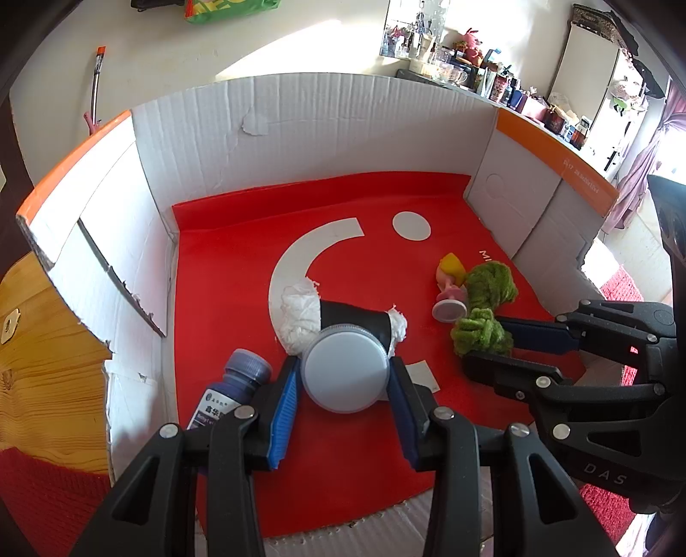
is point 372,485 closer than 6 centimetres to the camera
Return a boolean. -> false
